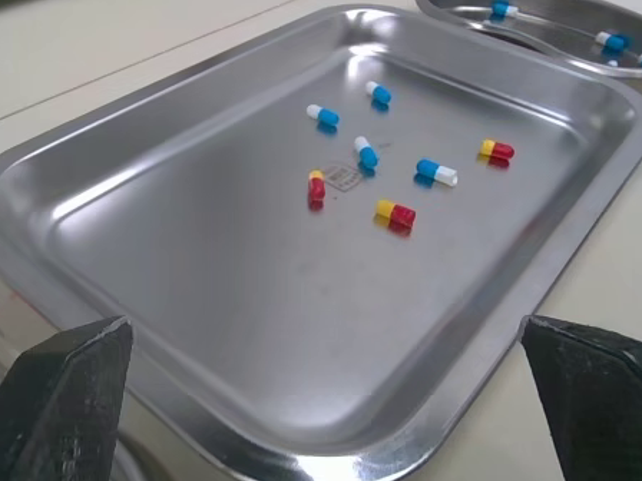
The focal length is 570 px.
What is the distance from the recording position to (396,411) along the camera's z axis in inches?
7.04

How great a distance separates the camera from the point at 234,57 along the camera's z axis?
31.1 cm

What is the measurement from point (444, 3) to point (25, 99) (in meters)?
0.304

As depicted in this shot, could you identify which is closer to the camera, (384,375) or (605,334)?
(605,334)

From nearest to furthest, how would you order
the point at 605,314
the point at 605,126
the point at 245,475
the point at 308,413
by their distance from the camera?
the point at 245,475 < the point at 308,413 < the point at 605,314 < the point at 605,126

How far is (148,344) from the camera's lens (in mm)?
190

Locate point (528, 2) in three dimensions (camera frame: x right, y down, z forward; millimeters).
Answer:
(154, -178, 444)

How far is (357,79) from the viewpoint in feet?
1.178

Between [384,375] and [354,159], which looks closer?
[384,375]

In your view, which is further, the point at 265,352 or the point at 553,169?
the point at 553,169

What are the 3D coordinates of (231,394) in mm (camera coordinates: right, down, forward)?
(-29, 51, 182)

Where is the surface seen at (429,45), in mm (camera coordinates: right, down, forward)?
(68, -124, 373)

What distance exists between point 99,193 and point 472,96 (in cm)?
22.7

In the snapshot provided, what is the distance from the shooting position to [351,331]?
208 millimetres

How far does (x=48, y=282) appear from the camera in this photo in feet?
0.596

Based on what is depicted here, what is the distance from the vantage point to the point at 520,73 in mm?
349

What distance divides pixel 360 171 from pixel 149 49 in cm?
17.5

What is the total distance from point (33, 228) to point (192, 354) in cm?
8.5

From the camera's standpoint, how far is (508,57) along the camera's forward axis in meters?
0.352

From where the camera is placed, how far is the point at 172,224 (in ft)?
0.798

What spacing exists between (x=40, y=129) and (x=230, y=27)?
16.4cm

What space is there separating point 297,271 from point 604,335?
152mm

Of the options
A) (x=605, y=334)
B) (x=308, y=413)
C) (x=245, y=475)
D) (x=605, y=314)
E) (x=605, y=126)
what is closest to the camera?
(x=605, y=334)
